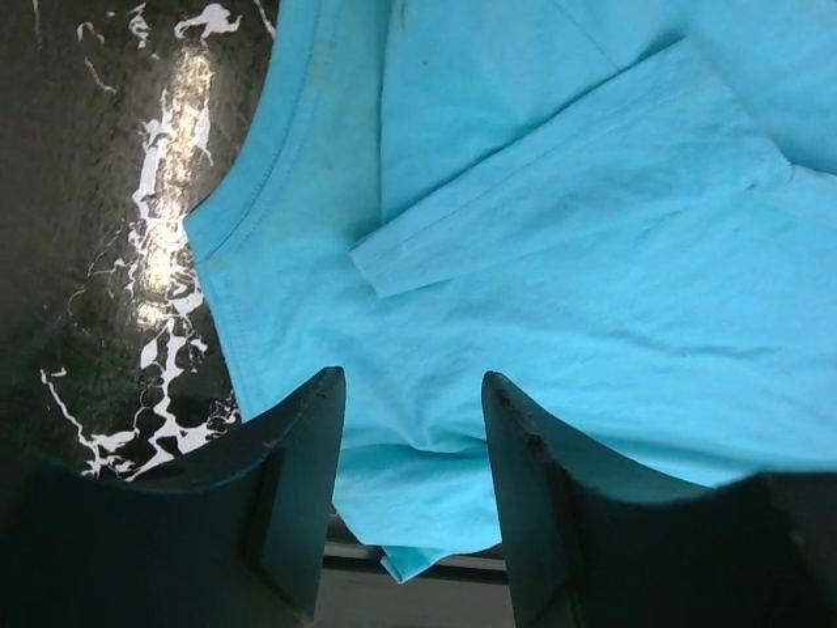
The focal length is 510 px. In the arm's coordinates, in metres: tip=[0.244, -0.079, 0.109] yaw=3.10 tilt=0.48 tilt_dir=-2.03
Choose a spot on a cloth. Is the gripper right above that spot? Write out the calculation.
Cloth: at (573, 199)
Going straight down, the gripper lands at: (374, 276)
Offset right in the picture ~ 0.093 m
Offset up in the picture ~ 0.032 m
Picture right, in the arm's axes = (cos(yaw), sin(yaw)) = (cos(3.10), sin(3.10)) = (-0.999, 0.042)
Picture up, in the arm's axes = (-sin(yaw), cos(yaw)) = (-0.042, -0.999)
Move = offset right * picture right + offset up * picture up = 0.093 * (-0.999, 0.042) + 0.032 * (-0.042, -0.999) = (-0.094, -0.028) m
Target = tip + move = (0.244, -0.079) + (-0.094, -0.028) = (0.150, -0.107) m
Length of the move = sqrt((-0.094)**2 + (-0.028)**2) = 0.098 m
Lined up (within 0.02 m)? 0.098 >= 0.02, so no
